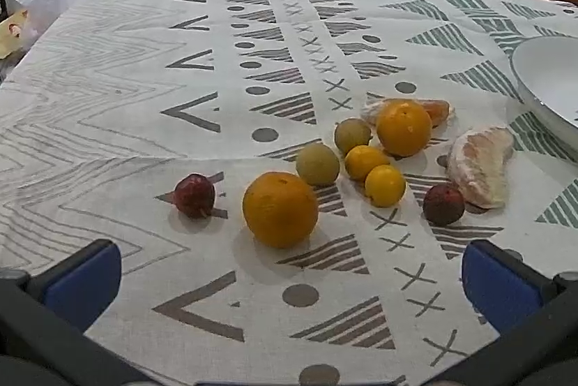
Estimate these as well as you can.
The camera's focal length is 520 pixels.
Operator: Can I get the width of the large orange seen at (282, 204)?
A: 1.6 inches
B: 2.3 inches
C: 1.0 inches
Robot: A
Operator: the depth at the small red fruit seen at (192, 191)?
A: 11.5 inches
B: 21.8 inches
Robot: A
